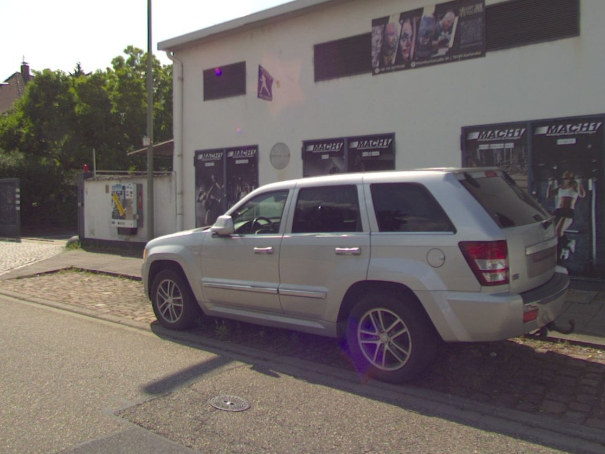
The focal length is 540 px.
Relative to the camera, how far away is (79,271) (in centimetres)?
1063

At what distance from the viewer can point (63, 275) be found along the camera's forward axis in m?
10.5

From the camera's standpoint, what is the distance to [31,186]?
1973cm

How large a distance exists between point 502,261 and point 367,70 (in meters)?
5.56

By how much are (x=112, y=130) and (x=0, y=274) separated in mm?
12604

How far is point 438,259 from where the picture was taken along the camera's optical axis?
4.20m

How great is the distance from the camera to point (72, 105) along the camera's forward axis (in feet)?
72.4

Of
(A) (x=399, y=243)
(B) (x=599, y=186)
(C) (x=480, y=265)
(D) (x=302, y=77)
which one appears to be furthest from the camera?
(D) (x=302, y=77)

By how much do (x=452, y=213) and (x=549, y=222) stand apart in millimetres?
916

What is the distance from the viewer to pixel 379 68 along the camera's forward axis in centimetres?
879

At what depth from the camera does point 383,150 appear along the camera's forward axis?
8.78m

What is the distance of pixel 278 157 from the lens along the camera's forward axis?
1012 cm

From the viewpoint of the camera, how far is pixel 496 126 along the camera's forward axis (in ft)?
25.5

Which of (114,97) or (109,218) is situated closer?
(109,218)

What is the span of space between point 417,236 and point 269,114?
641cm

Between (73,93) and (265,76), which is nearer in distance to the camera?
(265,76)

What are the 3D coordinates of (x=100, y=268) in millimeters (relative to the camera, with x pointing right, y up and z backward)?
(-4047, -817, -10627)

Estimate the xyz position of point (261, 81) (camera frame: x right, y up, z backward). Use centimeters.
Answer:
(-79, 274, -1028)

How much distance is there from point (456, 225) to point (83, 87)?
853 inches

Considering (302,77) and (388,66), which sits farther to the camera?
(302,77)

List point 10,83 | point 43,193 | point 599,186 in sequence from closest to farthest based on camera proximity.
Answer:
point 599,186 → point 43,193 → point 10,83

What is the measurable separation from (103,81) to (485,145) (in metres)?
19.0

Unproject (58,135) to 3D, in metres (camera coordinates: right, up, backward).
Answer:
(-9.96, 3.63, -21.14)
